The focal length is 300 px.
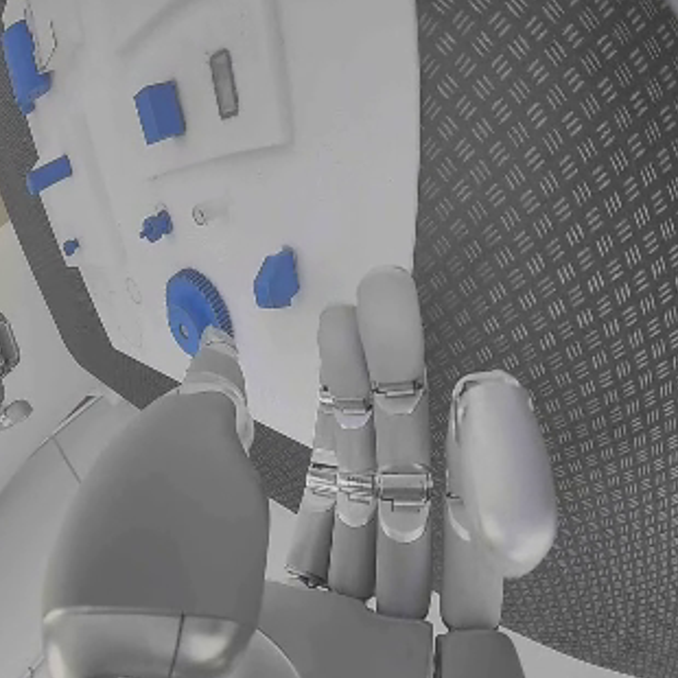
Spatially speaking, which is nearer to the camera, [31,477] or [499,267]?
[499,267]

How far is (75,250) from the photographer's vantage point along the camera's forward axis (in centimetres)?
20.7

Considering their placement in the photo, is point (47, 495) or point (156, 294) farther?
point (47, 495)

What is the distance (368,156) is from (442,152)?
2.8 cm

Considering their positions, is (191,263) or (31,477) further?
(31,477)

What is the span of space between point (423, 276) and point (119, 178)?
205mm

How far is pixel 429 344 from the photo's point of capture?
0.146 metres

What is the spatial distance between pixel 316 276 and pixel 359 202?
1.48 inches

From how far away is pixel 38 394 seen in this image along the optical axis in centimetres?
84.0

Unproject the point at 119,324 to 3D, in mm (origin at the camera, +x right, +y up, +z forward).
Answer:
(-240, 24, 270)

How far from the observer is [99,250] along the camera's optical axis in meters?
0.206

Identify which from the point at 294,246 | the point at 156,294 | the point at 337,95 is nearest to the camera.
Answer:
the point at 337,95

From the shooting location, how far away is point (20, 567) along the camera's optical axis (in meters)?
0.504

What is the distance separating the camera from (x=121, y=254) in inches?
7.94

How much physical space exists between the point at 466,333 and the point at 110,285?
307mm

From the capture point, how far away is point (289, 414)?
7.92 inches

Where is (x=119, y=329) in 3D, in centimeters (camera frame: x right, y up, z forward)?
(-24.5, 2.0, 27.4)

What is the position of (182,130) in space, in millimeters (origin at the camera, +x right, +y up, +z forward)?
(-71, 87, 122)

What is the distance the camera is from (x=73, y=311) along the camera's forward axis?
0.349 meters

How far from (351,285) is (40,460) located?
1646mm

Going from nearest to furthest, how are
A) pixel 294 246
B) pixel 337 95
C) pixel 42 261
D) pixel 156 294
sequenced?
pixel 337 95 < pixel 294 246 < pixel 156 294 < pixel 42 261

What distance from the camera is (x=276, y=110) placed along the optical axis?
0.113m

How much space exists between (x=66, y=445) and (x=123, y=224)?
142.6 cm
